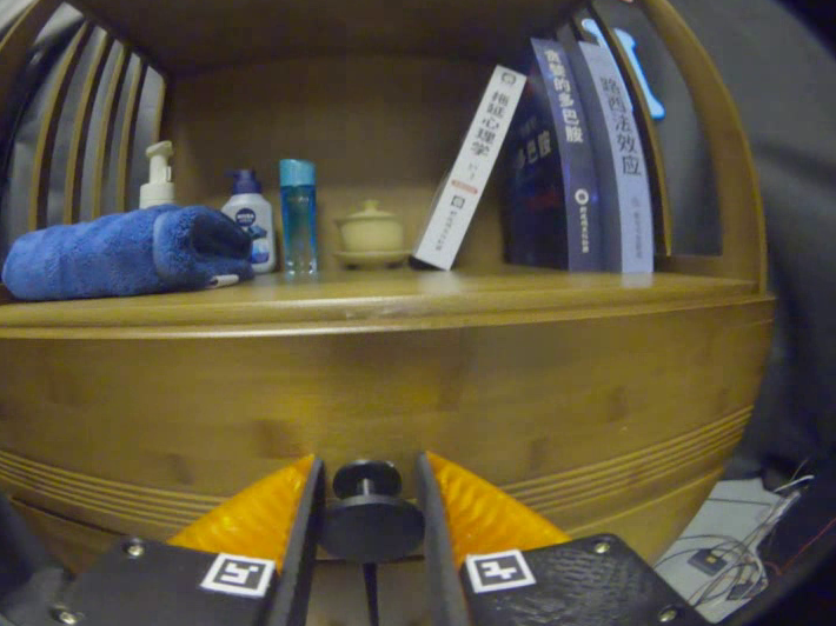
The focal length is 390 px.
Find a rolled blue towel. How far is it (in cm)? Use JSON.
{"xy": [124, 253], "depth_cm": 18.5}
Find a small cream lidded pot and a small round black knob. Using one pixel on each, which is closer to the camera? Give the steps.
Small cream lidded pot: pixel (369, 233), depth: about 37.9 cm
Small round black knob: pixel (367, 515), depth: about 10.8 cm
Compare the depths: 10.8 < 37.9
Answer: small round black knob
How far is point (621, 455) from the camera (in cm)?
15.9
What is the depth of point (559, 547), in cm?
6.6
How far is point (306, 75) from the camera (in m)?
0.431
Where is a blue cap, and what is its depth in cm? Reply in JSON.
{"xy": [245, 180], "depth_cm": 39.4}
